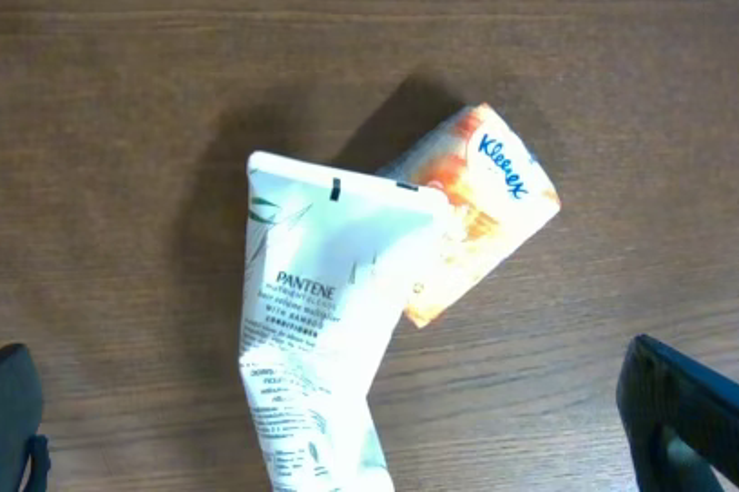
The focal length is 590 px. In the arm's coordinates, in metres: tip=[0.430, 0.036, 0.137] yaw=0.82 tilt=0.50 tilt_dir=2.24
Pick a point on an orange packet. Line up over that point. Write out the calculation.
Orange packet: pixel (470, 160)
Going straight down, the gripper lands at: (305, 280)
Gap right in the picture ≈ 0.061 m
Gap up in the picture ≈ 0.042 m
Picture right, in the arm's axes = (cos(yaw), sin(yaw)) = (cos(0.82), sin(0.82)) = (0.682, 0.731)
Picture up, in the arm's axes = (-sin(yaw), cos(yaw)) = (-0.731, 0.682)
Move = gap right × picture right + gap up × picture up = 0.061 × (0.682, 0.731) + 0.042 × (-0.731, 0.682) = (0.011, 0.073) m
Target = tip + move = (0.430, 0.036) + (0.011, 0.073) = (0.441, 0.109) m
Length of the move = √(0.011² + 0.073²) = 0.074 m
Lined up already (within 0.02 m)? 0.074 ≥ 0.02, so no
